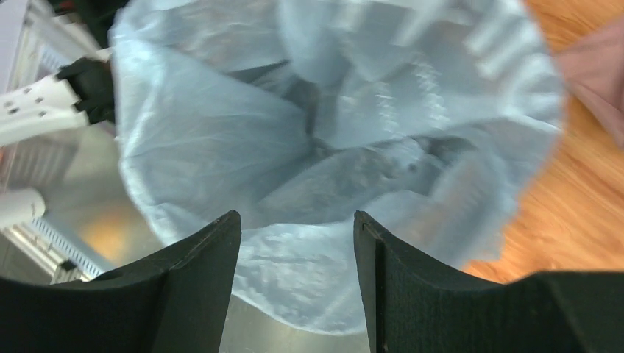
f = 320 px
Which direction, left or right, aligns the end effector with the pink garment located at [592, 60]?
Right, I think.

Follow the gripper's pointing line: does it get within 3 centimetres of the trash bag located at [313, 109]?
no

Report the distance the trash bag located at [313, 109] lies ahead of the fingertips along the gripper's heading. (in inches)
7.1 inches from the fingertips.

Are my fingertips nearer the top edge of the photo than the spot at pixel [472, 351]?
Yes.

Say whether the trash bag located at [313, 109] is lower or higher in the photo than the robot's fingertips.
In the photo, the trash bag located at [313, 109] appears higher than the robot's fingertips.

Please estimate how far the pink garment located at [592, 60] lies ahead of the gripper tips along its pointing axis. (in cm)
26.6 centimetres or so.

